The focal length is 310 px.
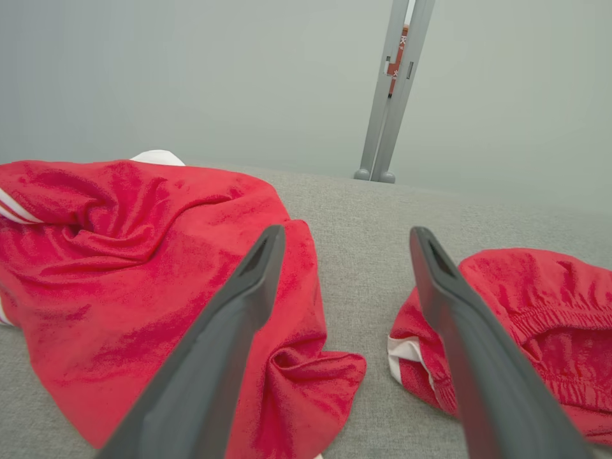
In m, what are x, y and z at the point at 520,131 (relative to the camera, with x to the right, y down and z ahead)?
(0.530, -0.244, 0.710)

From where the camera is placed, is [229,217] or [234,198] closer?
[229,217]

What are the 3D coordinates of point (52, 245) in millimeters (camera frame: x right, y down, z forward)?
(-199, 12, 260)

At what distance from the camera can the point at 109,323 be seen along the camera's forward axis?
0.640 feet

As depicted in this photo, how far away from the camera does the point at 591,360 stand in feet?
0.645

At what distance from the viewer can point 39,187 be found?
0.869 ft

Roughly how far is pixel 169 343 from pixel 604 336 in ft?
0.958

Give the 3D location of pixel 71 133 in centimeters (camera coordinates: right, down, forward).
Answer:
(-53.3, -21.9, 74.2)

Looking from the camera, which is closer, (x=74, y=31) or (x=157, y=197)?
(x=157, y=197)

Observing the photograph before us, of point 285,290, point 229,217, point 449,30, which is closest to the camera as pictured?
point 285,290

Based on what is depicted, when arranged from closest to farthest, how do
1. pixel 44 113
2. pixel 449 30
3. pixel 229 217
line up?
pixel 229 217 → pixel 449 30 → pixel 44 113

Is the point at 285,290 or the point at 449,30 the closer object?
the point at 285,290

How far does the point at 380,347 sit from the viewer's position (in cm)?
22.9

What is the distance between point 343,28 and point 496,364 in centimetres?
69.5

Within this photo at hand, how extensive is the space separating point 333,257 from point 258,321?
0.218m

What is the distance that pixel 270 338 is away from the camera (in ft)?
0.579

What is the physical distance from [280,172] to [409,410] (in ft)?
1.123

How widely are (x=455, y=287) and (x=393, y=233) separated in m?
0.269

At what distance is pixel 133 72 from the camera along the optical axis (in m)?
0.661

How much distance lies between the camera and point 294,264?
0.778 ft

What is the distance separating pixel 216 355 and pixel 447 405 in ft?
0.543

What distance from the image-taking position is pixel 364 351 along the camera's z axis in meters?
0.225

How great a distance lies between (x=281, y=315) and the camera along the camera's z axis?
194 millimetres
